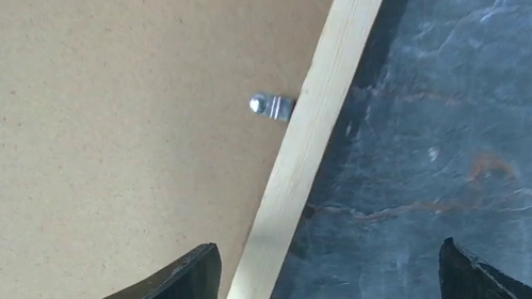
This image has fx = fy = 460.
<question>What is the distance between the camera and the border strip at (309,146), in inches?</question>
<answer>6.2 inches.</answer>
